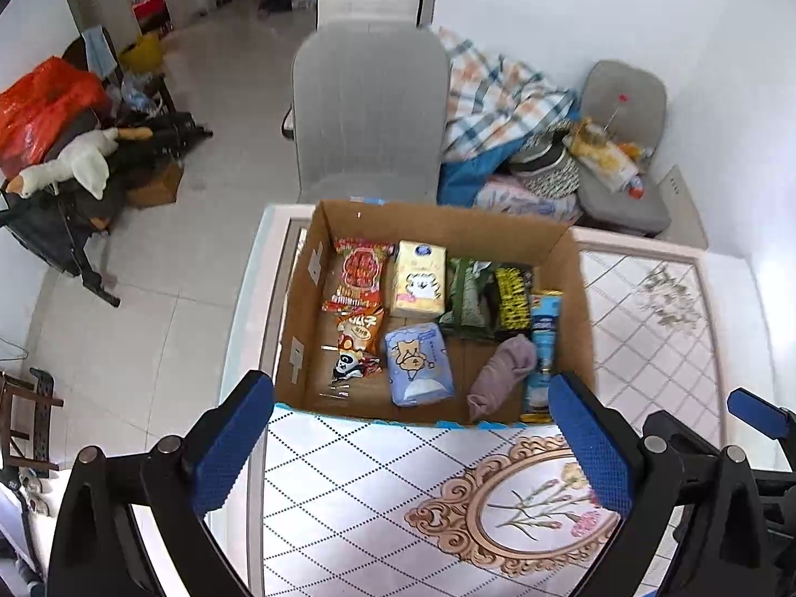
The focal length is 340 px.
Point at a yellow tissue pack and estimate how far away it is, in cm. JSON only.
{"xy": [421, 265], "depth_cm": 41.0}
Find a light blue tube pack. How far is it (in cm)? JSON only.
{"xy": [421, 377], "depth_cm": 36.4}
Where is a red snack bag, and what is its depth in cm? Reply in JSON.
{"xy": [362, 255], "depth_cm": 43.1}
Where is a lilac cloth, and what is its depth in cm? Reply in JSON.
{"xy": [515, 357], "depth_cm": 35.8}
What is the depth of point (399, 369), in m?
0.366
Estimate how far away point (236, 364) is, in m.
0.388
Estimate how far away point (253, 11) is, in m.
2.458
